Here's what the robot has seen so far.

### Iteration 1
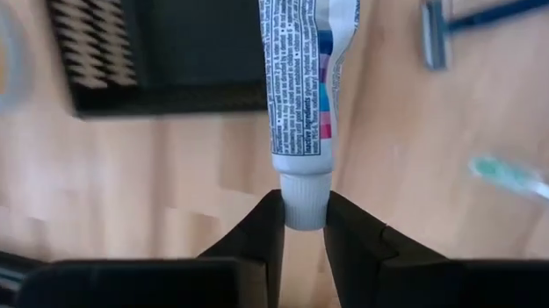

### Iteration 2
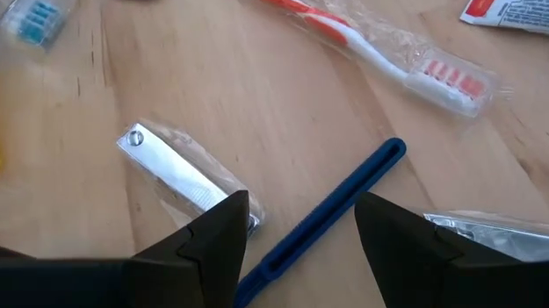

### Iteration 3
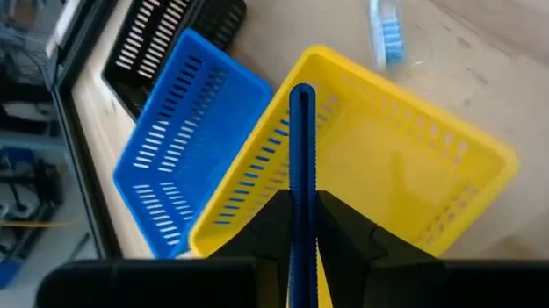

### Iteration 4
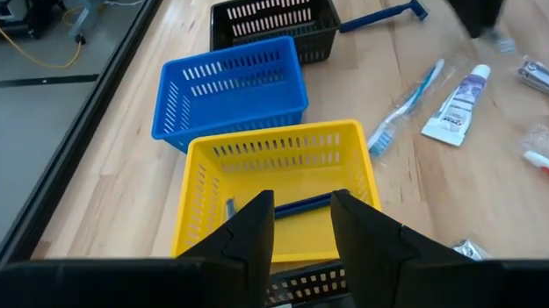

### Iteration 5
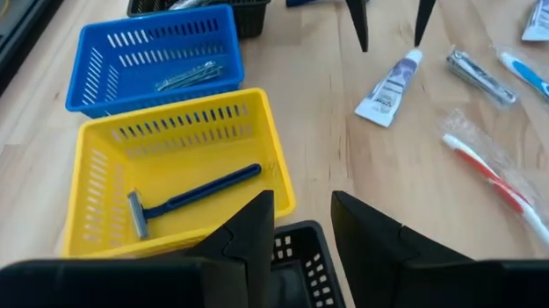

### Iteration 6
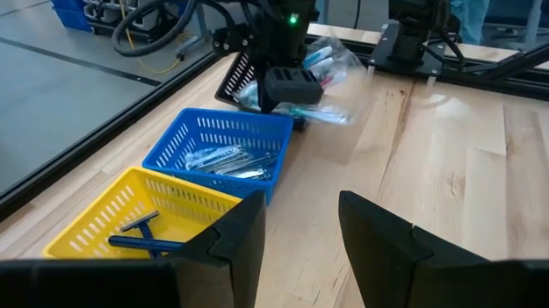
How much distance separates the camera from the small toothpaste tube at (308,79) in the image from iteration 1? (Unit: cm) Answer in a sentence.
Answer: Looking through the camera, the small toothpaste tube at (308,79) in the image from iteration 1 is about 8.3 centimetres away.
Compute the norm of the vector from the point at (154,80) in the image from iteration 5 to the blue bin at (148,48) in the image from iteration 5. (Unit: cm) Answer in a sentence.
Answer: As the crow flies, the point at (154,80) in the image from iteration 5 to the blue bin at (148,48) in the image from iteration 5 is 3.5 centimetres.
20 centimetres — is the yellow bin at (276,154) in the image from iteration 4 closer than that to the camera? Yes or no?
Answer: no
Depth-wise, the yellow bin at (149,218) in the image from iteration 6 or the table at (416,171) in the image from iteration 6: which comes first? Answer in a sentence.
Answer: Measured from the camera, the closer of the yellow bin at (149,218) in the image from iteration 6 and the table at (416,171) in the image from iteration 6 is the yellow bin.
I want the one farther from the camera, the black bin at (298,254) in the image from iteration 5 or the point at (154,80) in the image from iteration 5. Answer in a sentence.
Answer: Checking the black bin at (298,254) in the image from iteration 5 against the point at (154,80) in the image from iteration 5, the farther from the camera turns out to be the point at (154,80) in the image from iteration 5.
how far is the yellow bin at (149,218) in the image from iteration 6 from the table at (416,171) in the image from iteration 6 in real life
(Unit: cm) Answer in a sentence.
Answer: Taking depth into account, the table at (416,171) in the image from iteration 6 and the yellow bin at (149,218) in the image from iteration 6 are 32.6 centimetres apart.
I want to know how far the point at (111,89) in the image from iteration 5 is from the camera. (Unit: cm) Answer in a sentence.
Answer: The camera sees the point at (111,89) in the image from iteration 5 at a depth of 30.4 centimetres.
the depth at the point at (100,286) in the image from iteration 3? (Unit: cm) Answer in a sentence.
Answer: The range from the camera to the point at (100,286) in the image from iteration 3 is 3.5 centimetres.
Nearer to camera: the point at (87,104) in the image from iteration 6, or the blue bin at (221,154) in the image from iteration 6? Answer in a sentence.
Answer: In the comparison between the point at (87,104) in the image from iteration 6 and the blue bin at (221,154) in the image from iteration 6, the closer to the camera is the blue bin at (221,154) in the image from iteration 6.
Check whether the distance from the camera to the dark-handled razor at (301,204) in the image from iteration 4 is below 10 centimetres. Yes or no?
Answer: no
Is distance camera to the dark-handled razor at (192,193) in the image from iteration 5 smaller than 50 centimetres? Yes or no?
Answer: yes
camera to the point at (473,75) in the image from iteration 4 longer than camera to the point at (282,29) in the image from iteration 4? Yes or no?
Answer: no
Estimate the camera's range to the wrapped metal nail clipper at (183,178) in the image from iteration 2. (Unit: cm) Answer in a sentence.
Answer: The camera sees the wrapped metal nail clipper at (183,178) in the image from iteration 2 at a depth of 13.5 centimetres.
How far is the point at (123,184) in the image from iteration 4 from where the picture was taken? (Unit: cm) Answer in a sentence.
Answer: By my estimate, the point at (123,184) in the image from iteration 4 is 31.9 centimetres from the camera.
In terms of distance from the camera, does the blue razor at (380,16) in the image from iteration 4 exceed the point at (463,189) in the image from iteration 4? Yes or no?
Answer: yes
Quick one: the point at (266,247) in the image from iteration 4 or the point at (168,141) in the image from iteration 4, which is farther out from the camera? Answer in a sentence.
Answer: Between the point at (168,141) in the image from iteration 4 and the point at (266,247) in the image from iteration 4, the more distant from the lens is the point at (168,141) in the image from iteration 4.
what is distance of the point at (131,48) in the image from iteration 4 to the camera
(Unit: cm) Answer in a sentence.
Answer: The point at (131,48) in the image from iteration 4 is at a depth of 45.5 centimetres.
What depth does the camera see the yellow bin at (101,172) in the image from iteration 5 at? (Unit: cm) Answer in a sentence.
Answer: Looking through the camera, the yellow bin at (101,172) in the image from iteration 5 is about 23.1 centimetres away.
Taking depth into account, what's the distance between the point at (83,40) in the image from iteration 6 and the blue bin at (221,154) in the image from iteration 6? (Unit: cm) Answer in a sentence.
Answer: A straight line from the point at (83,40) in the image from iteration 6 to the blue bin at (221,154) in the image from iteration 6 would be 351.2 centimetres long.
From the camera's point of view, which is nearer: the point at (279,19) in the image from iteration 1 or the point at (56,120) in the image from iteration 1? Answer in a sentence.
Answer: The nearer to the camera, of the point at (279,19) in the image from iteration 1 and the point at (56,120) in the image from iteration 1, is the point at (279,19) in the image from iteration 1.
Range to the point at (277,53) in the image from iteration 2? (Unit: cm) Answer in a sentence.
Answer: Relative to the camera, the point at (277,53) in the image from iteration 2 sits at a depth of 16.9 centimetres.
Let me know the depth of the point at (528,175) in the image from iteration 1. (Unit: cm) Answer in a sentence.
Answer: From the lens, the point at (528,175) in the image from iteration 1 is about 18.6 centimetres away.
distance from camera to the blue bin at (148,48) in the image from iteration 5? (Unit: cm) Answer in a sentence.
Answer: From where the picture was taken, the blue bin at (148,48) in the image from iteration 5 is about 32.0 centimetres away.
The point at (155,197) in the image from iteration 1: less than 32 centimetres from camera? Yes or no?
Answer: yes
